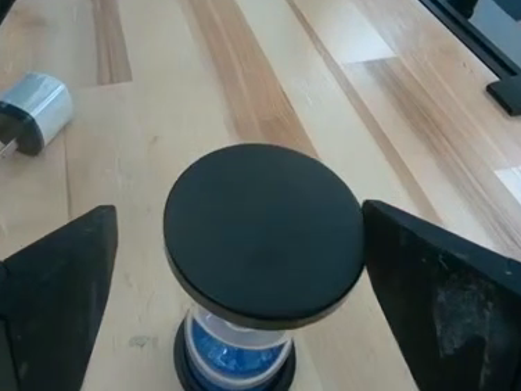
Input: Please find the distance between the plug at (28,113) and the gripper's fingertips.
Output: 6.0 inches.
